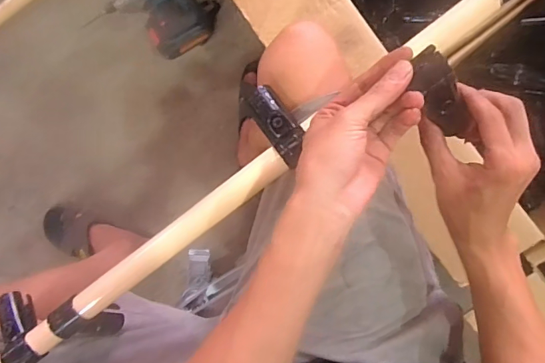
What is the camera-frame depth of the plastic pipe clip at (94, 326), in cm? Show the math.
Edge pixels: (51, 312), (119, 332)
Actual size across the line of sight ≈ 7.5 cm
Size in pixels = √((119 − 51)² + (332 − 312)²) = 71 px
Focal length ≈ 450 px
Depth = focal length × actual size ÷ size in pixels = 450 × 7.5 ÷ 71 = 47.5 cm
